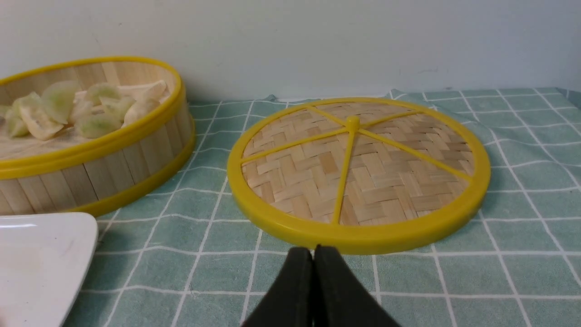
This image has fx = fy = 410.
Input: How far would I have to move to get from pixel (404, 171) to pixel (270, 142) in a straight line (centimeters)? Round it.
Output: 15cm
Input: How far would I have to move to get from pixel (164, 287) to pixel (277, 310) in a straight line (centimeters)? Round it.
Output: 26cm
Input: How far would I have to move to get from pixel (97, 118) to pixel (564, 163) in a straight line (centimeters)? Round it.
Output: 49cm
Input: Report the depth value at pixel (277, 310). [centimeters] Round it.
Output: 8cm
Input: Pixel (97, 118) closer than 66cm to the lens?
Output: yes
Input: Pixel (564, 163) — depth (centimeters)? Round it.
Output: 41cm
